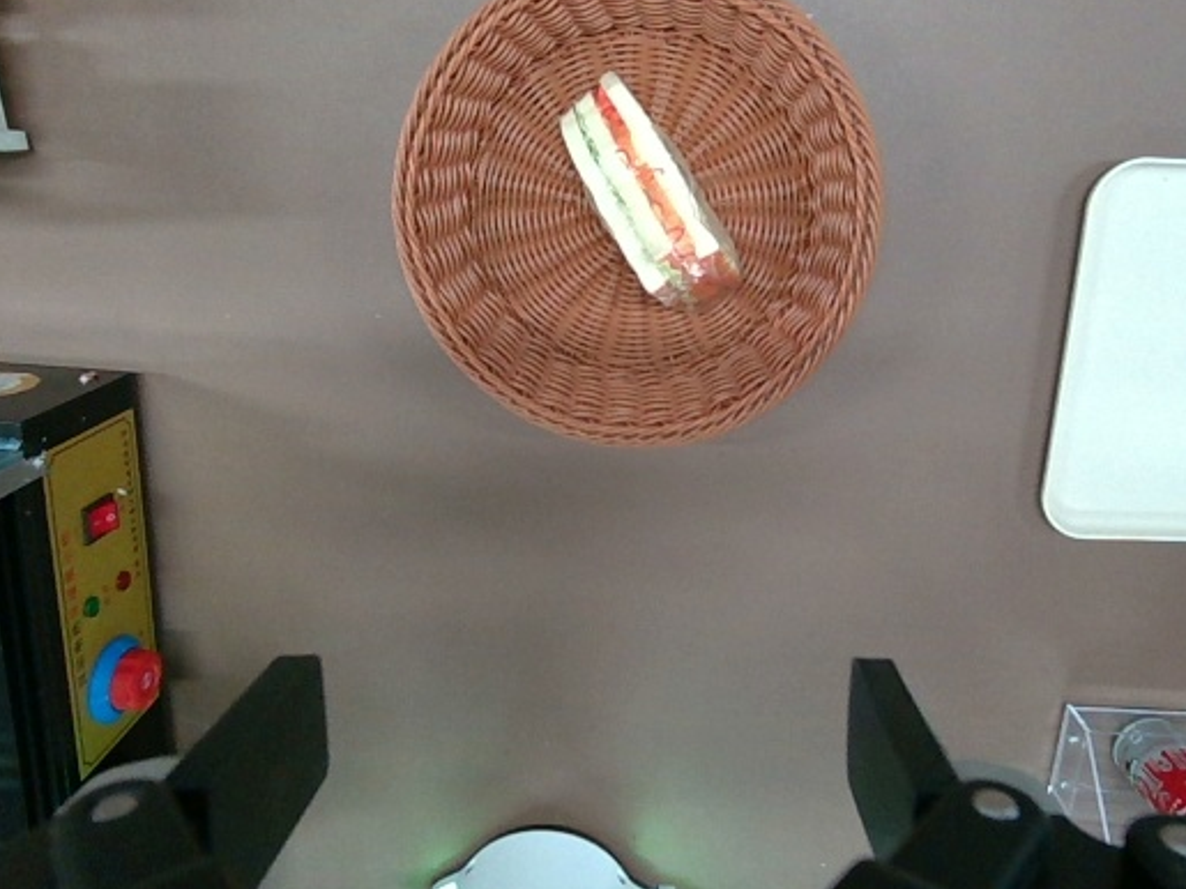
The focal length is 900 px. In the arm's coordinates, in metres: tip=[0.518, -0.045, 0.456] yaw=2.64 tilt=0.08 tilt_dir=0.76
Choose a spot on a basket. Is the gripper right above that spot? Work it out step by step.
Basket: at (528, 293)
Where the gripper would land: (653, 305)
Error right in the image ≈ -0.083 m
Error up in the image ≈ 0.009 m
Image right, in the arm's axes = (cos(yaw), sin(yaw)) = (cos(2.64), sin(2.64)) = (-0.877, 0.481)
Image up, in the arm's axes = (-sin(yaw), cos(yaw)) = (-0.481, -0.877)
Move = error right × image right + error up × image up = -0.083 × (-0.877, 0.481) + 0.009 × (-0.481, -0.877) = (0.068, -0.048) m
Goal = tip + move = (0.518, -0.045) + (0.068, -0.048) = (0.586, -0.093) m
Length of the move = √(0.068² + (-0.048)²) = 0.083 m
Lined up (within 0.02 m)? 0.083 ≥ 0.02, so no
